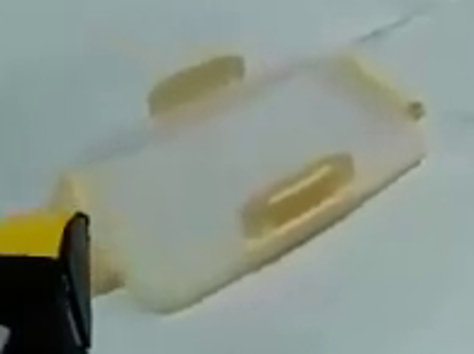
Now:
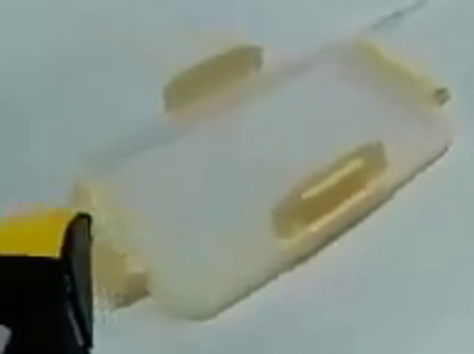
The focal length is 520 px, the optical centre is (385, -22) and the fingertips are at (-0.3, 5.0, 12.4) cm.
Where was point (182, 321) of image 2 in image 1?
[150, 313]
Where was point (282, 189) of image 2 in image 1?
[251, 193]
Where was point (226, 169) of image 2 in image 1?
[203, 173]
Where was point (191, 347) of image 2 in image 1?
[167, 341]
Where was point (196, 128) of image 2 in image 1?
[180, 133]
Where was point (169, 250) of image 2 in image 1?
[144, 247]
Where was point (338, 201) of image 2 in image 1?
[307, 206]
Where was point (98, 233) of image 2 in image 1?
[93, 233]
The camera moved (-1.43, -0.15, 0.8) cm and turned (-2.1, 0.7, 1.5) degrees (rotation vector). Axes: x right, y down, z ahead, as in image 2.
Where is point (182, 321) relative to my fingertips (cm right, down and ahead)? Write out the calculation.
Match in image 1: (150, 313)
Lens distortion: too large to triangulate
Depth by eye ≈ 16.1 cm
Right of the camera ≈ -8.0 cm
Down from the camera ≈ 13.6 cm
Offset = (right, down, depth) - fingertips = (-8.0, 13.6, 16.1) - (-0.3, 5.0, 12.4) = (-7.7, 8.6, 3.7) cm
Between the fingers? no
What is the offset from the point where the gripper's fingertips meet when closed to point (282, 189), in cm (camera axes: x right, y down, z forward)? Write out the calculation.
Match in image 1: (251, 193)
Lens distortion: too large to triangulate
Depth by eye ≈ 22.8 cm
Right of the camera ≈ -4.9 cm
Down from the camera ≈ 10.0 cm
Offset = (right, down, depth) - fingertips = (-4.9, 10.0, 22.8) - (-0.3, 5.0, 12.4) = (-4.6, 5.0, 10.4) cm
Between the fingers? no
